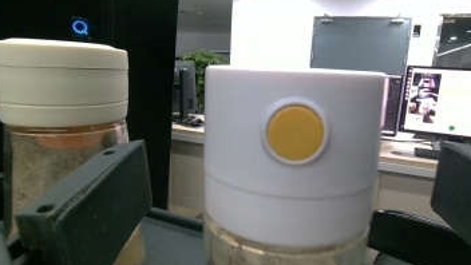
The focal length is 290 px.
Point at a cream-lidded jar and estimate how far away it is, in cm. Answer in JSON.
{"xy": [291, 157], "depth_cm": 8.4}
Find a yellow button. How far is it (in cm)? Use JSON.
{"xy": [295, 129], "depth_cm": 8.2}
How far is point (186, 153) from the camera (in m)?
1.742
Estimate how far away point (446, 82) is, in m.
1.459
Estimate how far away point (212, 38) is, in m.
3.753
